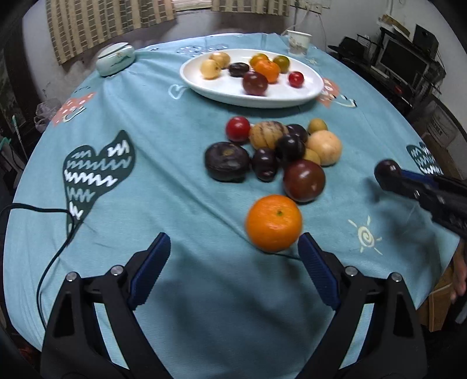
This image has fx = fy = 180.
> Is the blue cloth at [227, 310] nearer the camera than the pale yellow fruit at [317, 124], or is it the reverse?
blue cloth
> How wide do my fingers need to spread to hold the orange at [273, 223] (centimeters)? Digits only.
4.2
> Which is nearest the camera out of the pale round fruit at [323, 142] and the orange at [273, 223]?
orange
